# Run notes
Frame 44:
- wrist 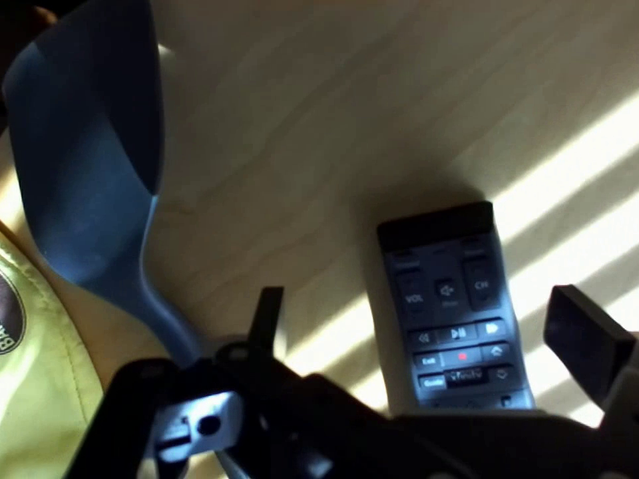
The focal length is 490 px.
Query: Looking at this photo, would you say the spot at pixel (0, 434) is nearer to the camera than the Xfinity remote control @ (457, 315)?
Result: no
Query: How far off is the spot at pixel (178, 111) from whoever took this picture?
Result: 20.5 cm
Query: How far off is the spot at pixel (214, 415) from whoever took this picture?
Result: 11.4 cm
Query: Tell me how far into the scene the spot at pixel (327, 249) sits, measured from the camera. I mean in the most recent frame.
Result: 20.5 cm
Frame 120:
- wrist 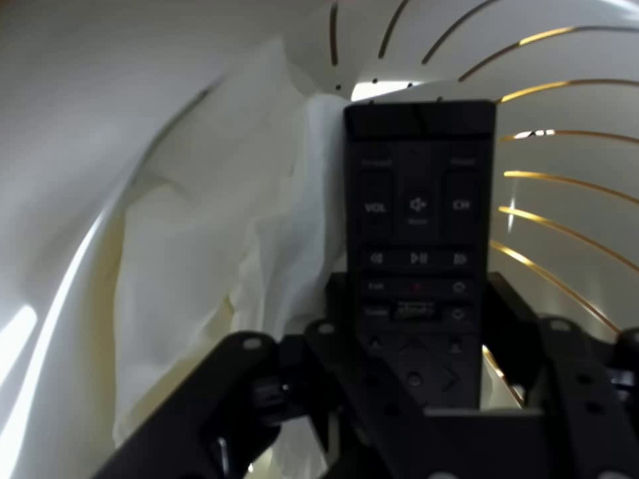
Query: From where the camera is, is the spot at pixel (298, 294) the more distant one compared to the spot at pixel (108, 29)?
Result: no
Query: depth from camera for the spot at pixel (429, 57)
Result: 23.8 cm
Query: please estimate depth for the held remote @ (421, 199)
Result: 13.7 cm
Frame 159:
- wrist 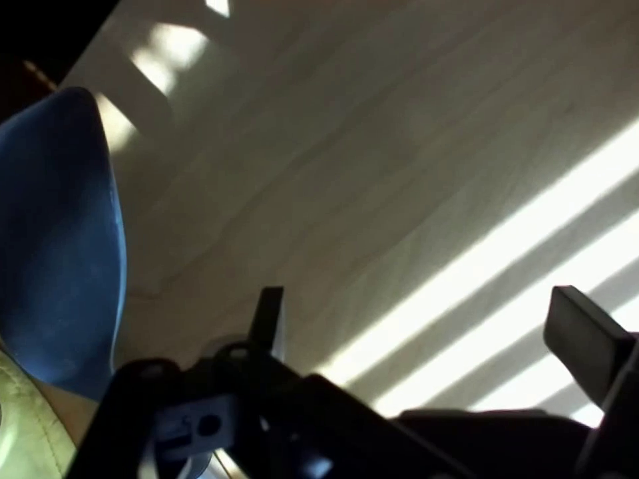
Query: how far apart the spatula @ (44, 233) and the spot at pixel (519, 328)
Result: 20.3 cm
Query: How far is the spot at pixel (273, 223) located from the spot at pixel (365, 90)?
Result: 6.7 cm
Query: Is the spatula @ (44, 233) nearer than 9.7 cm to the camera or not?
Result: no
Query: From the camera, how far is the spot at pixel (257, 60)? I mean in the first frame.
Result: 19.2 cm
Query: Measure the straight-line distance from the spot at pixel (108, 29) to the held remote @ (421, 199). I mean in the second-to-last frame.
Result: 15.4 cm
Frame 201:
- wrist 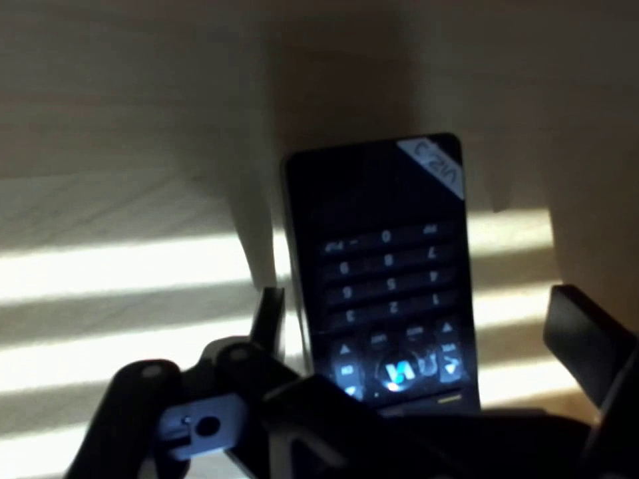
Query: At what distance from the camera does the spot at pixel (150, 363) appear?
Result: 10.8 cm
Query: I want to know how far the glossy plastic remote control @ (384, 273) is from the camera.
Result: 15.2 cm
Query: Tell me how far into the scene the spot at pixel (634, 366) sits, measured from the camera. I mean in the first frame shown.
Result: 10.4 cm
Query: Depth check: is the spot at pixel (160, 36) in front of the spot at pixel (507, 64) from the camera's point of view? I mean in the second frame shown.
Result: yes
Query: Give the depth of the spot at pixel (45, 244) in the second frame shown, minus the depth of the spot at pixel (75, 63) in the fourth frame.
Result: 9.4 cm
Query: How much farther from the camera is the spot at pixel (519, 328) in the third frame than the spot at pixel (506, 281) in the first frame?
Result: 3.6 cm
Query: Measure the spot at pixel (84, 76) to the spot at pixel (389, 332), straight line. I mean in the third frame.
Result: 16.8 cm
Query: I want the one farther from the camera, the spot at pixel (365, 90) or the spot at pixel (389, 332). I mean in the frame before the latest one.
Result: the spot at pixel (389, 332)
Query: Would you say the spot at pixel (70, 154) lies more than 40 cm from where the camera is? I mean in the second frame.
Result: no
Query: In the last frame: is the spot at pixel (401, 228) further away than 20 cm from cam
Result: no
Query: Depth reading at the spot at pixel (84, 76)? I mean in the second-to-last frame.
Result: 20.1 cm
